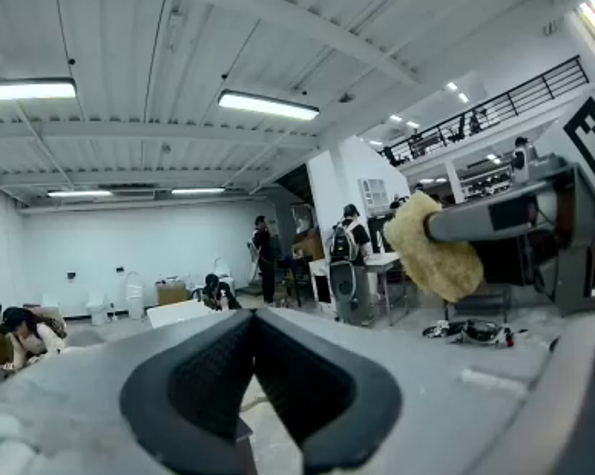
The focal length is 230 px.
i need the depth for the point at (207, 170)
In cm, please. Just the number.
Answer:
422.7
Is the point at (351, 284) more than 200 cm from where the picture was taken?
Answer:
yep
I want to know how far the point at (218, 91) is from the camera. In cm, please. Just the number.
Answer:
198.9
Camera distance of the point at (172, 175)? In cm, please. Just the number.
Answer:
379.3
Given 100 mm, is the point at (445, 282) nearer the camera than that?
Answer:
nope
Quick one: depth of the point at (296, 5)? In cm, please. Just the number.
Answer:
118.7
